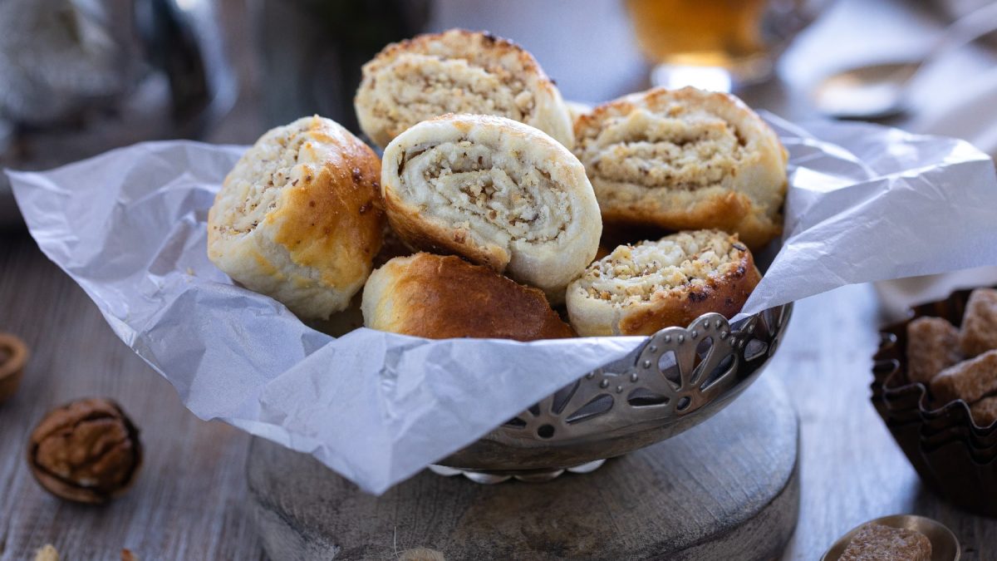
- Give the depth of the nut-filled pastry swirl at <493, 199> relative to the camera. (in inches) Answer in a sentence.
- Its depth is about 17.7 inches.
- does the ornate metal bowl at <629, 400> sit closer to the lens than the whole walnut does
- yes
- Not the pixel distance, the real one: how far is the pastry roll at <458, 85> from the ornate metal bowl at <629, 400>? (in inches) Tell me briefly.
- Estimated: 4.9 inches.
